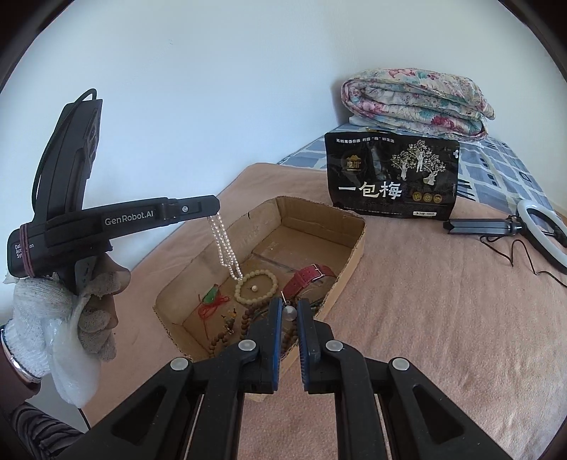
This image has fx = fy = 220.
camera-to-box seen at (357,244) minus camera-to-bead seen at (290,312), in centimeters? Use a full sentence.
The front-to-back separation from the bead seen at (290,312) back to the box seen at (357,244) is 11.3 cm.

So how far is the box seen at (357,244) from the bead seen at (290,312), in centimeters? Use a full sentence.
From the box seen at (357,244) to the bead seen at (290,312) it is 14.5 cm.

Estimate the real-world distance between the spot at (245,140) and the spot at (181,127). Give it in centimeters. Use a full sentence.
A string stretched from the spot at (245,140) to the spot at (181,127) would measure 21.0 cm.

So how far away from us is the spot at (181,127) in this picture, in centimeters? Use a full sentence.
The spot at (181,127) has a depth from the camera of 40.3 cm.

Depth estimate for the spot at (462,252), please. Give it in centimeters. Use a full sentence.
From the viewpoint of this photo, the spot at (462,252) is 26.6 cm away.

